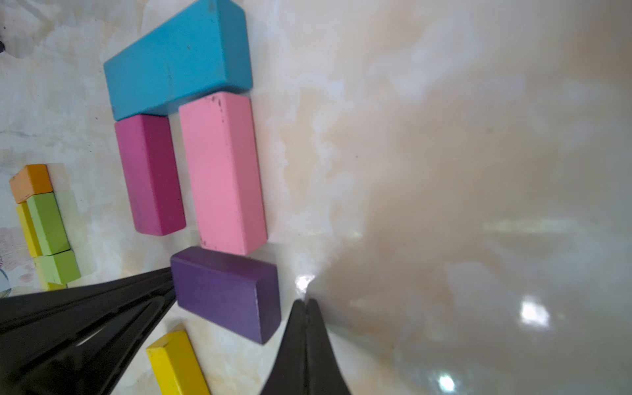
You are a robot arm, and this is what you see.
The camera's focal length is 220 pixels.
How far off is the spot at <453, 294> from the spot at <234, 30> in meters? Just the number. 0.114
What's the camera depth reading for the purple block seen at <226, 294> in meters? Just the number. 0.094
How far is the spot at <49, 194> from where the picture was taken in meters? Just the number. 0.232
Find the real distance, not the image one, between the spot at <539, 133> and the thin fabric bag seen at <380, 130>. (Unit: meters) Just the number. Can't see any thin fabric bag
